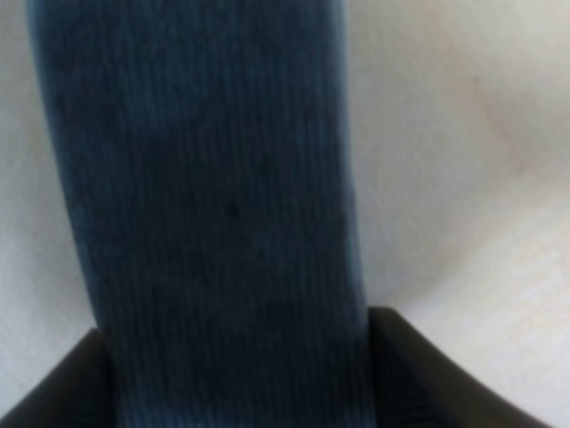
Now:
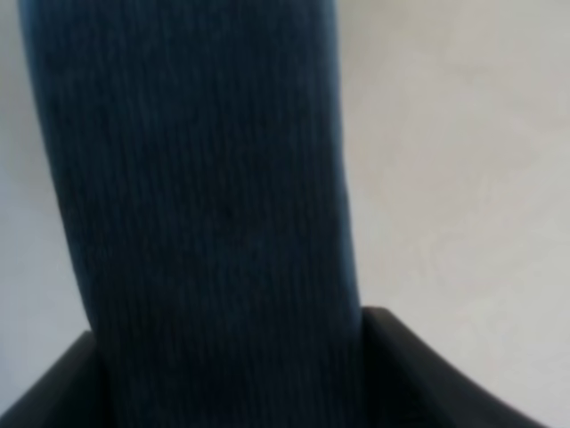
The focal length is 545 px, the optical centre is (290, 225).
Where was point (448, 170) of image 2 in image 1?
out of view
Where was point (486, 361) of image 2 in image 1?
out of view
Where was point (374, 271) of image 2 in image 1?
[446, 262]
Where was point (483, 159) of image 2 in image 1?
out of view
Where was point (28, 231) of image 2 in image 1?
out of view
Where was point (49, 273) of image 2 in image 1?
out of view
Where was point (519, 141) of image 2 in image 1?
out of view
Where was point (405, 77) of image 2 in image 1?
out of view
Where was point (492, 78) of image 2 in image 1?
out of view
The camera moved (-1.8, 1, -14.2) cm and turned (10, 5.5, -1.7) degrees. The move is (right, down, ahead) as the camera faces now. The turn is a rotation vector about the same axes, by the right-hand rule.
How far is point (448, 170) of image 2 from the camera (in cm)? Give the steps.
Match in image 1: out of view, so can't triangulate
Estimated depth ≈ 27.9 cm
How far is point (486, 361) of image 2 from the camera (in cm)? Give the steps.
Match in image 1: out of view, so can't triangulate
Estimated depth ≈ 28.9 cm
